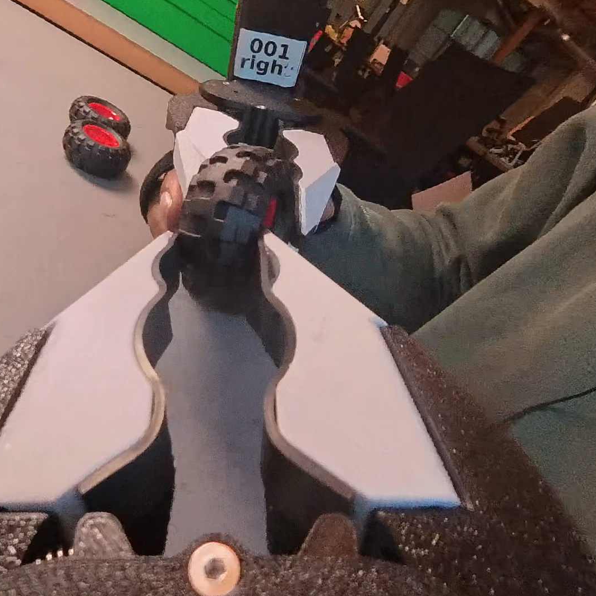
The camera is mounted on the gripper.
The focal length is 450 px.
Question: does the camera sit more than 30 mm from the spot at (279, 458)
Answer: yep

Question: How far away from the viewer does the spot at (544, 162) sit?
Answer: about 40.4 cm

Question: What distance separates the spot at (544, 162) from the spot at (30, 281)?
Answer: about 40.0 cm

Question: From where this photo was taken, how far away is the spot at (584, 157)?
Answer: about 37.7 cm

